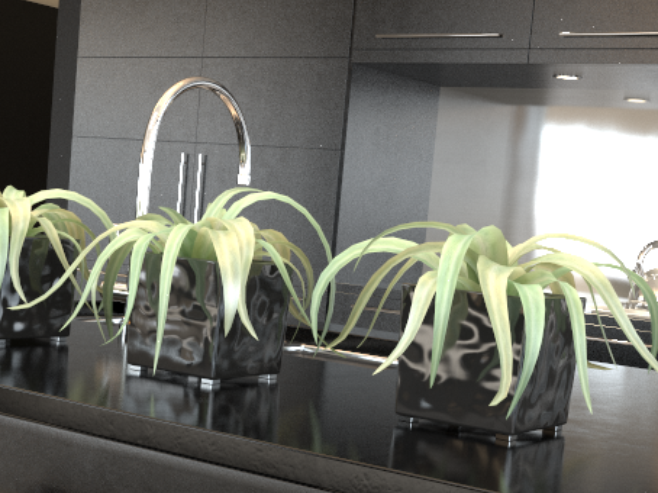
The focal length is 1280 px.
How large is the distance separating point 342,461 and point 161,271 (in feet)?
1.44

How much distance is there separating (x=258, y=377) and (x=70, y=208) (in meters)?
4.15

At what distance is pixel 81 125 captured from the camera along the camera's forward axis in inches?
220

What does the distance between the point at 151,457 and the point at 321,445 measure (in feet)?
0.60

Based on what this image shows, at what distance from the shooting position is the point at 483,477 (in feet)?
3.59

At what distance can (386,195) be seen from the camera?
16.8 feet

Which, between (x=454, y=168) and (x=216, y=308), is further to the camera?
(x=454, y=168)

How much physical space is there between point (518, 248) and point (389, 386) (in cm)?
34

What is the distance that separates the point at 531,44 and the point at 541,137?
0.78 metres

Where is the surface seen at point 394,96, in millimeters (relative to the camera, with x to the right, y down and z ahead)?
(257, -584, 5120)

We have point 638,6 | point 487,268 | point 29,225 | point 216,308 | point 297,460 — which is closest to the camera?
point 297,460

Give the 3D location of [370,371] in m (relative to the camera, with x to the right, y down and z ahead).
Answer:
(0.06, 0.18, 1.79)

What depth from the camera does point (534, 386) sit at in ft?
4.34

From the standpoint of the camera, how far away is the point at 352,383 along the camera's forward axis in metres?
1.65

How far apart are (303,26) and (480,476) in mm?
4003

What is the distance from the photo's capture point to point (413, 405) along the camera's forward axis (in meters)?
1.36

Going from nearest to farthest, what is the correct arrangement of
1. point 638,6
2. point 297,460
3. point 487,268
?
1. point 297,460
2. point 487,268
3. point 638,6

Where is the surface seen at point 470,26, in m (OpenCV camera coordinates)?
(0.49, -0.76, 4.57)

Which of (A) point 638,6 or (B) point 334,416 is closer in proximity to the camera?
(B) point 334,416

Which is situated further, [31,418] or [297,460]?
[31,418]

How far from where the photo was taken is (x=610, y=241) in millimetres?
4978

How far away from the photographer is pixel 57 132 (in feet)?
18.7

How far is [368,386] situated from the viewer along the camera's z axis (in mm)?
1632
